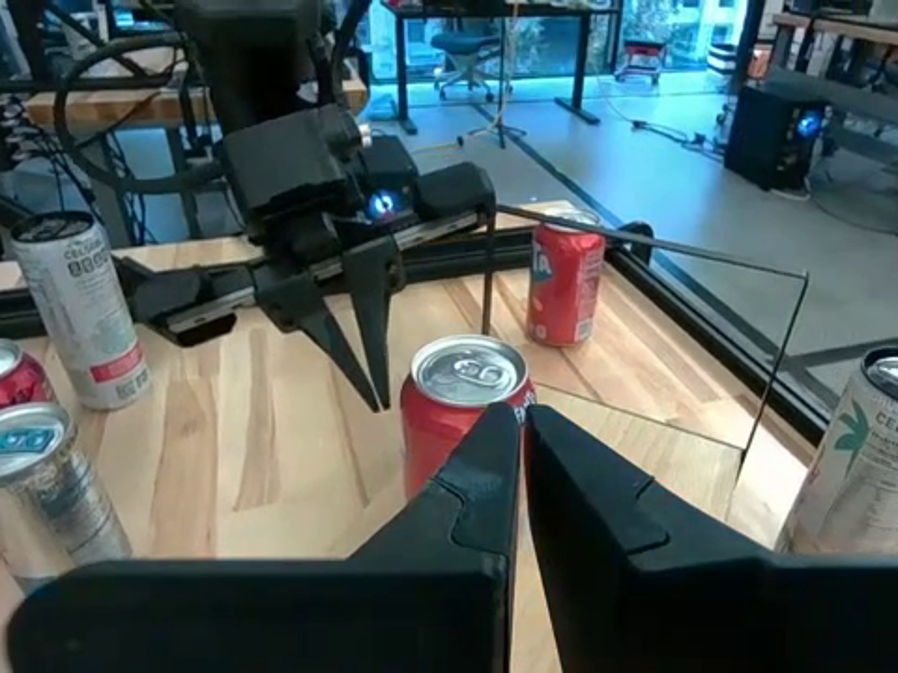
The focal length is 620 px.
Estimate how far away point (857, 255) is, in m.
2.733
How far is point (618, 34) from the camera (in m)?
4.916
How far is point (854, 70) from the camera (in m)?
3.485
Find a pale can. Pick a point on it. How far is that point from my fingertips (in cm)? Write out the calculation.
Where the fingertips would meet: at (530, 439), depth ≈ 10.9 cm
Pale can: at (58, 240), depth ≈ 42.4 cm
Forward = object depth - fingertip depth = 42.4 - 10.9 = 31.5 cm
Right of the fingertips ≈ -29.8 cm
Down from the fingertips ≈ -8.5 cm
Straight-line distance = √(forward² + right² + down²) = √(31.5² + (-29.8)² + (-8.5)²) = 44.2 cm
